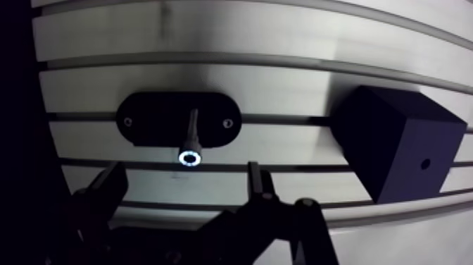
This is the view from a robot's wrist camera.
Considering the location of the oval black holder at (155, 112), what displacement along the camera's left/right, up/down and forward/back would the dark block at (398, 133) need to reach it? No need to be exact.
17 centimetres to the left; 2 centimetres up; 4 centimetres forward
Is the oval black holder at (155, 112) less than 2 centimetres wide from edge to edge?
No
